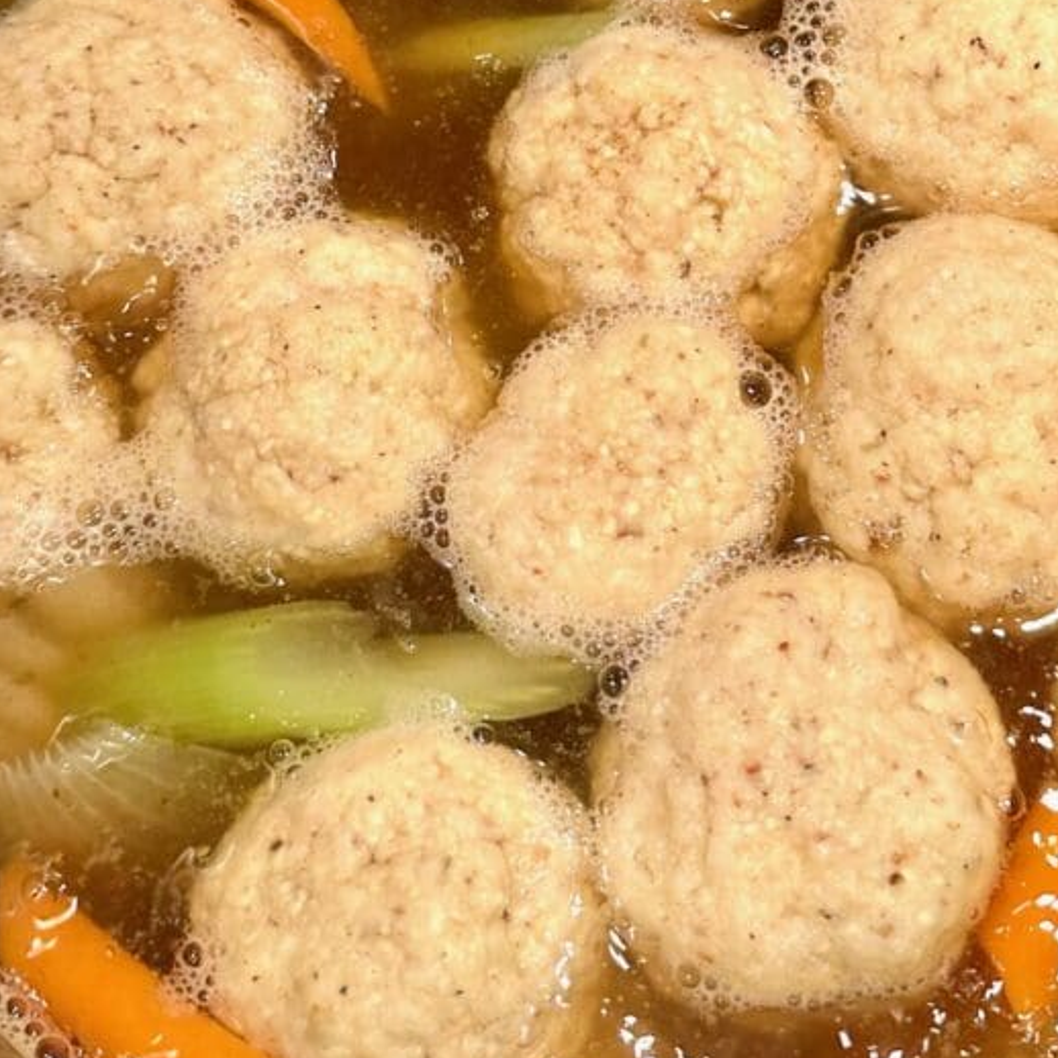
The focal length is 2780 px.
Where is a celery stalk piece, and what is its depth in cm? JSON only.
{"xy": [307, 677], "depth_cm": 38.5}
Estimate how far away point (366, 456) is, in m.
0.382
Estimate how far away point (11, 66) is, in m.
0.407
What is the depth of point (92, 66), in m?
0.405
